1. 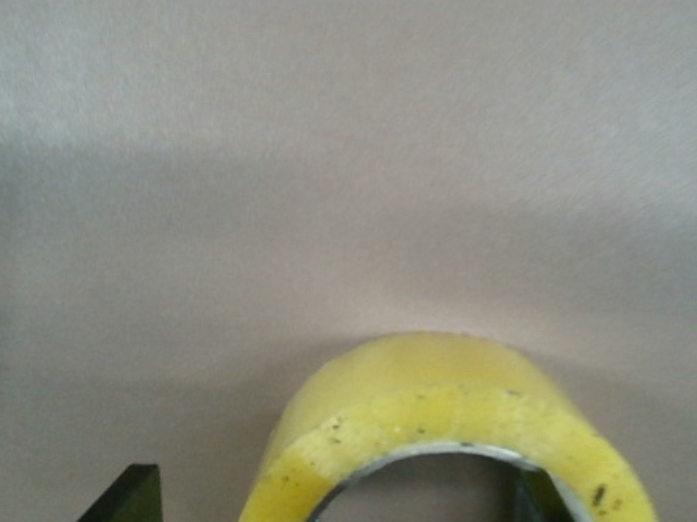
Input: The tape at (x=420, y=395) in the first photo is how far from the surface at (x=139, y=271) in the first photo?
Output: 9.8cm.
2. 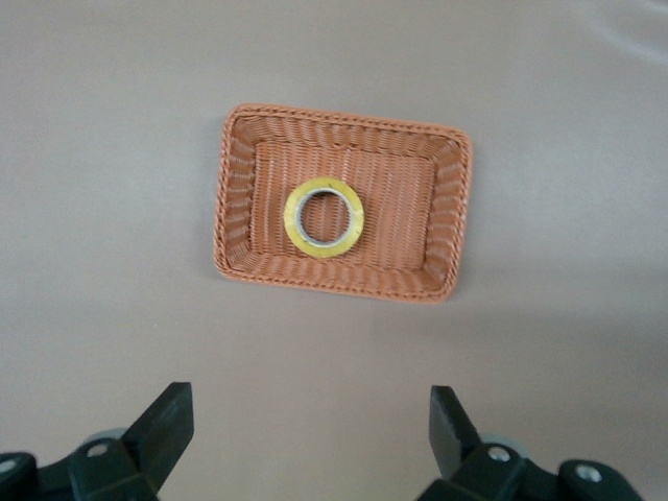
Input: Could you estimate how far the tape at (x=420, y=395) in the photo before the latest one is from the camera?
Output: 13.5cm.
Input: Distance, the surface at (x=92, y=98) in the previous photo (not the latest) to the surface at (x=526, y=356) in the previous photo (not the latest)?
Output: 15.1cm.
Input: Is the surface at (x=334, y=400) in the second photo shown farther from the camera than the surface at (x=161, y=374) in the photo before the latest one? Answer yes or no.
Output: Yes.
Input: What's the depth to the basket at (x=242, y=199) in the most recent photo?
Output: 60.1cm.
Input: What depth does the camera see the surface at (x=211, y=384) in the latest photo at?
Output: 65.1cm.
